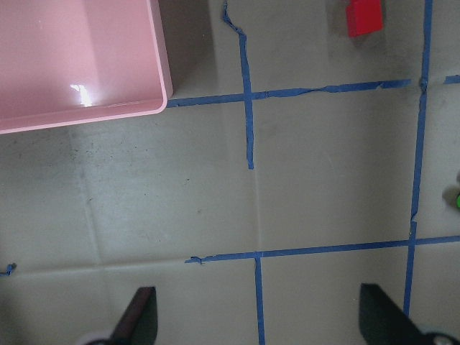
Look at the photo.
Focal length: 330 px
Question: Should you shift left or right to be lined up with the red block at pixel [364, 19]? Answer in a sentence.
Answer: Measured against the claw, the red block at pixel [364, 19] lies right.

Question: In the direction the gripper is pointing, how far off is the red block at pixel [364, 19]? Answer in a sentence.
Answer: Only counting the approach direction, the red block at pixel [364, 19] is forward of the fingertip plane by 26.4 cm.

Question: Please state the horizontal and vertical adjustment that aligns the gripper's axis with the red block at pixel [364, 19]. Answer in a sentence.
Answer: In the gripper frame, pointing the fingers straight at the red block at pixel [364, 19] calls for a shift of 14.7 cm right and 21.3 cm up.

